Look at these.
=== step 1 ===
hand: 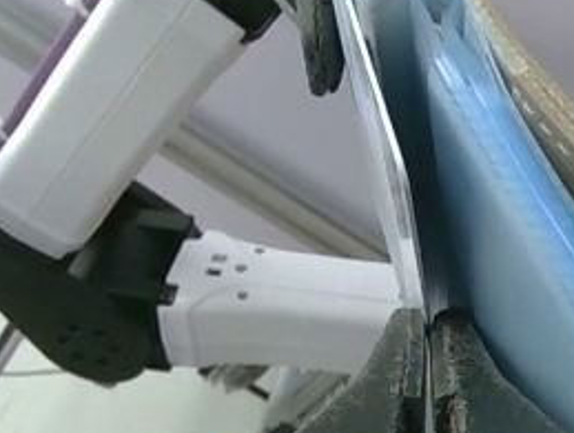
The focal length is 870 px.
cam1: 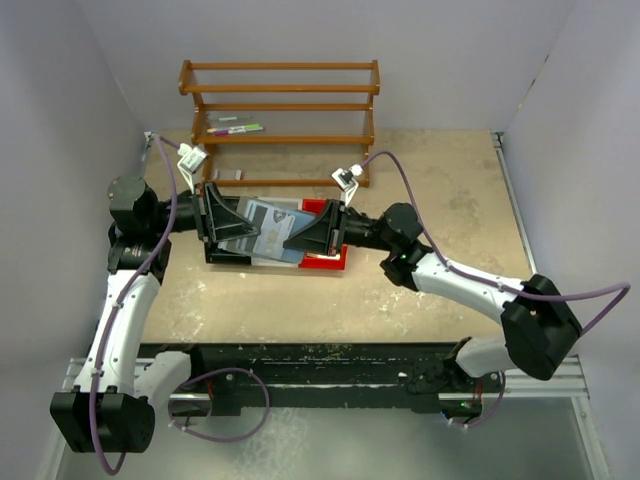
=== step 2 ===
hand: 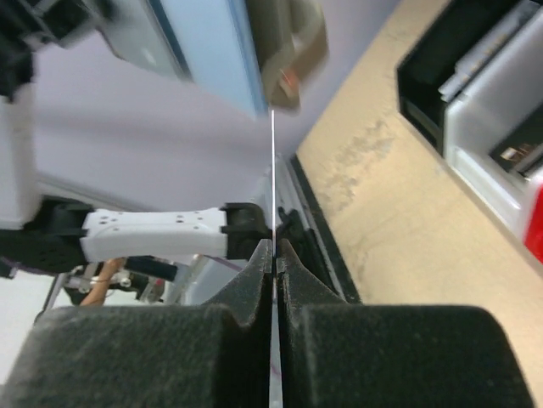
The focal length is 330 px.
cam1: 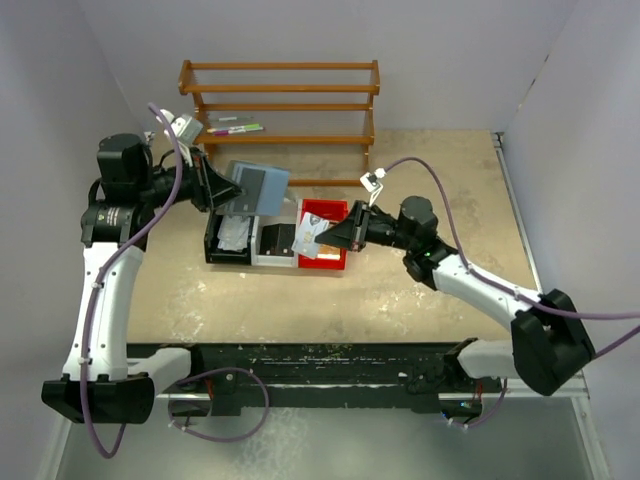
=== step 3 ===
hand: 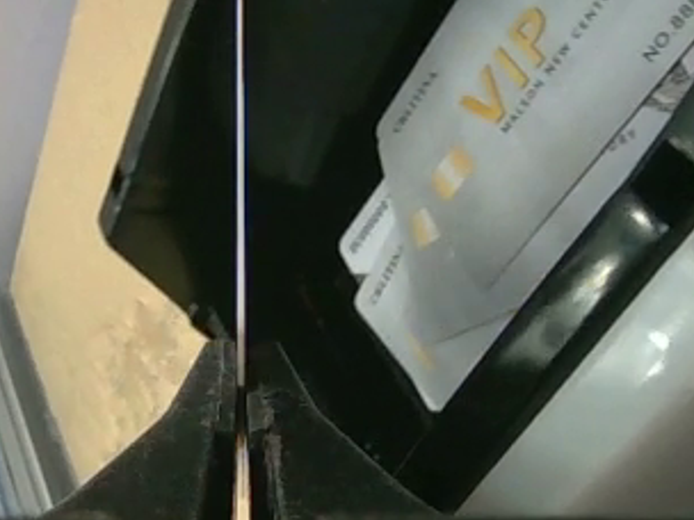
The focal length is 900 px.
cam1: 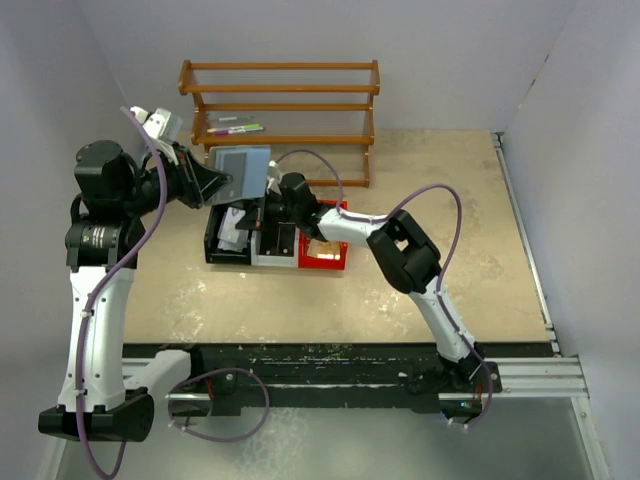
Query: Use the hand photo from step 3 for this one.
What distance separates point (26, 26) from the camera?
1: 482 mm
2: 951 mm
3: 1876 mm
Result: 1
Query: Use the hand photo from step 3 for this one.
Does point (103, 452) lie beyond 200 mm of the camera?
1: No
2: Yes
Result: 2
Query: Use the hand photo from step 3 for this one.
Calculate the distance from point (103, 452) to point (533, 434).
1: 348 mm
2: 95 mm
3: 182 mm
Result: 1
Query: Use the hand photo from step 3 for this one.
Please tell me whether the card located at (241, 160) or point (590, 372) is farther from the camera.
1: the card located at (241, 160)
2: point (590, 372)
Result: 1
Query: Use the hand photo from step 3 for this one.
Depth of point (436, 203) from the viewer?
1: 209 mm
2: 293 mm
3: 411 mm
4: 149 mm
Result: 1
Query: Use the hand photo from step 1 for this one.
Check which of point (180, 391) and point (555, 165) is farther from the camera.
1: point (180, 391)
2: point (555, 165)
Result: 1
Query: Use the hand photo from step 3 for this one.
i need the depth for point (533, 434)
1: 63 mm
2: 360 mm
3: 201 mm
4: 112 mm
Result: 4
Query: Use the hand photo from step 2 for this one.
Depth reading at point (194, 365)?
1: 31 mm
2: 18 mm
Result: 1
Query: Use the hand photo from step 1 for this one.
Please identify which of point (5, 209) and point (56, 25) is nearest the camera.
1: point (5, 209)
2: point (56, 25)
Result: 1
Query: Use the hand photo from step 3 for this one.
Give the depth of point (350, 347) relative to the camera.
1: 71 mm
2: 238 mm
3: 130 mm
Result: 2
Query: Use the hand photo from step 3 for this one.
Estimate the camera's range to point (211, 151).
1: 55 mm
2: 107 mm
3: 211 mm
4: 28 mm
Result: 3
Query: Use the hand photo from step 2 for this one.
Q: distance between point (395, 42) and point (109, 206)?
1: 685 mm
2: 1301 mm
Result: 1
